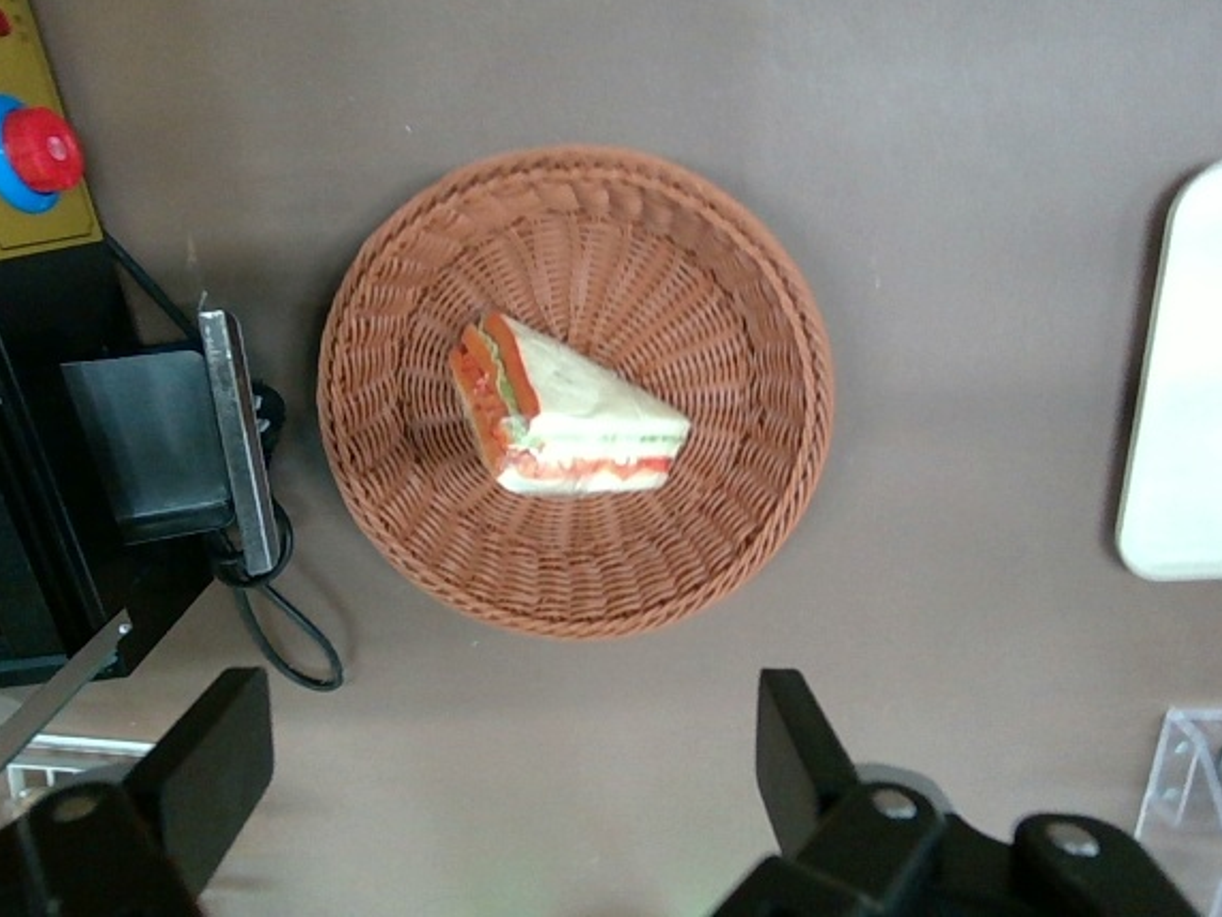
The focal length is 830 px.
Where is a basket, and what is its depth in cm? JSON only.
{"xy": [748, 319], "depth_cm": 49.1}
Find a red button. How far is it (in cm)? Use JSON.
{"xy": [26, 152], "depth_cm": 41.3}
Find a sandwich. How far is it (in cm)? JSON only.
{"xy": [567, 415], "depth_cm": 40.5}
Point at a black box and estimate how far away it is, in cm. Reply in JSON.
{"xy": [161, 443], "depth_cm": 47.9}
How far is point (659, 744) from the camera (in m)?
0.61
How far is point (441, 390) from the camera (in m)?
0.51
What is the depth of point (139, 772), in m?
0.11
